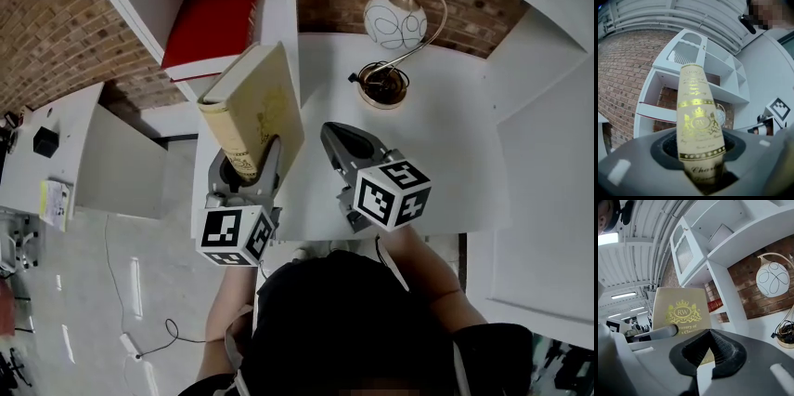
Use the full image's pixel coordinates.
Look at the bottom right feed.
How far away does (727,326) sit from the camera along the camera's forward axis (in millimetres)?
477

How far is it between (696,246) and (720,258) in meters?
0.143

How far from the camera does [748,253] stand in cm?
25.7

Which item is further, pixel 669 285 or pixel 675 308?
pixel 669 285

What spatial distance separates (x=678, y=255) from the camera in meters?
0.473

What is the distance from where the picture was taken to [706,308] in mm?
192

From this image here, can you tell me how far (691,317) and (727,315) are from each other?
166 millimetres

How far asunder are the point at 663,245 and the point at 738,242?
5.253 feet

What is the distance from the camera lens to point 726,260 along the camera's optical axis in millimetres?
320

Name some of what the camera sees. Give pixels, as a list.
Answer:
- lamp (772, 279)

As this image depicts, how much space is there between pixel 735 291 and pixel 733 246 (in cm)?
26.0

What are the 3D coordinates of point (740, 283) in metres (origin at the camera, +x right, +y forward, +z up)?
(0.345, 0.412, 0.114)

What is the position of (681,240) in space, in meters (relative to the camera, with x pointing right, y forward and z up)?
(-0.140, 0.401, 0.443)

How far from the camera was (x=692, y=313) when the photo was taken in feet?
0.576

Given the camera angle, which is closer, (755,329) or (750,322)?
(755,329)

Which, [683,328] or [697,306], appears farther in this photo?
[697,306]

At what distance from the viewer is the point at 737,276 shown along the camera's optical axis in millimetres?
422

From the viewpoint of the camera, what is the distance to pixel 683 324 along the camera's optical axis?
15.6cm
